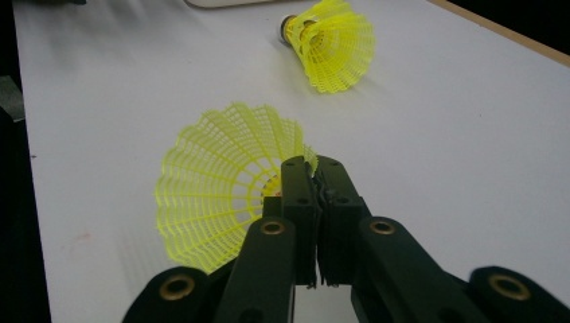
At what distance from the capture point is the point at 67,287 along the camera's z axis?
0.442ft

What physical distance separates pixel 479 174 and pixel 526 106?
0.397 ft

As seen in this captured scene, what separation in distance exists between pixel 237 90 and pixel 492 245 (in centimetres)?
20.8

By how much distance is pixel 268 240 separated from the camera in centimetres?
6.7

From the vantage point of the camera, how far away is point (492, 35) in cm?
37.0

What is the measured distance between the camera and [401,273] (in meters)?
0.056

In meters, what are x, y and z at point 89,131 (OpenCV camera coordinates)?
(-0.134, -0.021, 0.199)

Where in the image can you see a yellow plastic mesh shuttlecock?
(222, 182)

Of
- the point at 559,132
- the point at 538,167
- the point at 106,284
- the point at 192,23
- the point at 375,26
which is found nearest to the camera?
the point at 106,284

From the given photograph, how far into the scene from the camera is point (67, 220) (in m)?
0.156

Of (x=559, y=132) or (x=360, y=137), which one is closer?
(x=360, y=137)

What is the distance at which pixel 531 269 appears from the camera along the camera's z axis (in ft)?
0.530

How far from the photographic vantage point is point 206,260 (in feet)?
0.386

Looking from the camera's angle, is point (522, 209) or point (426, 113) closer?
point (522, 209)

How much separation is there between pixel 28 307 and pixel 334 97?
0.758 feet

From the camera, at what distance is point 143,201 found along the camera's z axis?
0.551 ft

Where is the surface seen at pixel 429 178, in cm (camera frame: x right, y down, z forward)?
(9.9, 1.2, 20.0)

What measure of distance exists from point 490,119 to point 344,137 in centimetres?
13.8
